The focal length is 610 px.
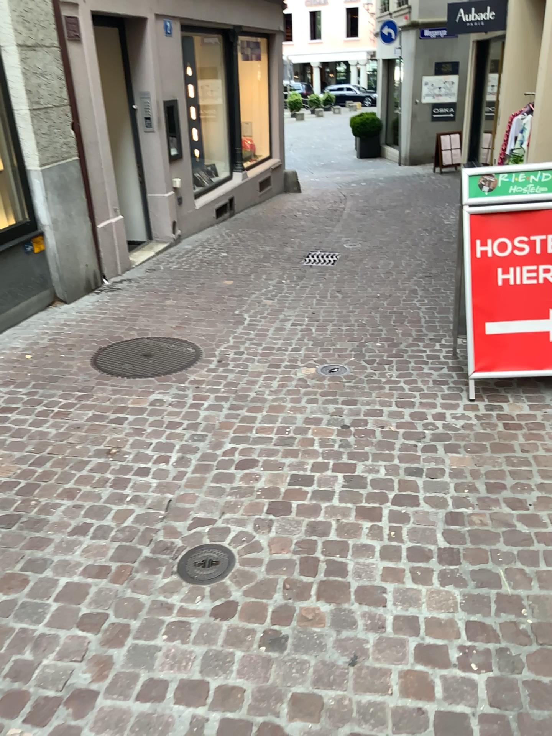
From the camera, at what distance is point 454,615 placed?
6.20ft

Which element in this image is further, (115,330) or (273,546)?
(115,330)

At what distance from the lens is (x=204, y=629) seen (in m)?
1.92

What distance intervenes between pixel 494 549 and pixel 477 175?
2.19 m

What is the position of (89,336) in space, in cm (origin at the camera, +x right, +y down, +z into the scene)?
(-138, -18, 454)

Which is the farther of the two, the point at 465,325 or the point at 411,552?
the point at 465,325

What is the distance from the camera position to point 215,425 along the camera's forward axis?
10.6ft

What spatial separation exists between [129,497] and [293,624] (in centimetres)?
101

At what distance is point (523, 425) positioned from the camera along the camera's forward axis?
9.78 feet

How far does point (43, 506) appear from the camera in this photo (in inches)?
101

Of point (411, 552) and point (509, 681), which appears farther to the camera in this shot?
point (411, 552)

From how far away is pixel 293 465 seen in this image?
2.81 meters

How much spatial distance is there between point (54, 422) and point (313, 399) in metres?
1.41

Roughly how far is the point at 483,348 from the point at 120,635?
233 centimetres

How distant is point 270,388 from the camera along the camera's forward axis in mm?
3637

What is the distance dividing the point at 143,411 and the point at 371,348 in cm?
163

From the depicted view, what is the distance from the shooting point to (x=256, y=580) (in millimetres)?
2109

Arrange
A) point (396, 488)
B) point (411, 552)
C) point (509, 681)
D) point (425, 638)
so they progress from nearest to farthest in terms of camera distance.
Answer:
point (509, 681) < point (425, 638) < point (411, 552) < point (396, 488)

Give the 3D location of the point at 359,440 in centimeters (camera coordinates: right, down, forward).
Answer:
(41, 39, 298)

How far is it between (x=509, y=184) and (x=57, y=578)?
2.83 meters

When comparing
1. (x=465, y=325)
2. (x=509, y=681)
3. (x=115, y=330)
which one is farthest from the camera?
(x=115, y=330)

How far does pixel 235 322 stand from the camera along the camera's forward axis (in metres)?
4.82

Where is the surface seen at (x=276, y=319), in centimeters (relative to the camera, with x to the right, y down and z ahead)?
(1, -33, 487)
